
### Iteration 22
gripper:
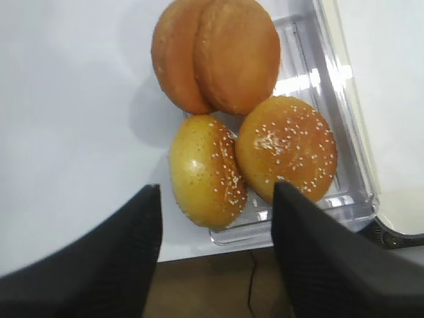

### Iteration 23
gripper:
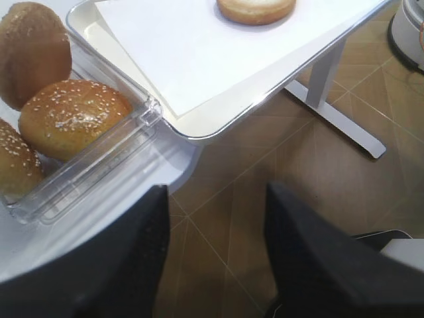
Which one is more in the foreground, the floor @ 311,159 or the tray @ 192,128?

The tray.

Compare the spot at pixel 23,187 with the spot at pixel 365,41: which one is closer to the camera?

The spot at pixel 23,187.

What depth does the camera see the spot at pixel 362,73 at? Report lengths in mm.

About 1383 millimeters.

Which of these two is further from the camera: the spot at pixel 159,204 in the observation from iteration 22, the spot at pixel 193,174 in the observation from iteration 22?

The spot at pixel 193,174 in the observation from iteration 22.

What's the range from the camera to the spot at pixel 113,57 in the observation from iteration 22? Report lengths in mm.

About 349 millimeters.

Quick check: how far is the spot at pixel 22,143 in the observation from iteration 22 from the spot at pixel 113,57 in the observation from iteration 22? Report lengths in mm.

About 139 millimeters.

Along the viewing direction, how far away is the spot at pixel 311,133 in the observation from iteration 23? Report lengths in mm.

About 1259 millimeters.

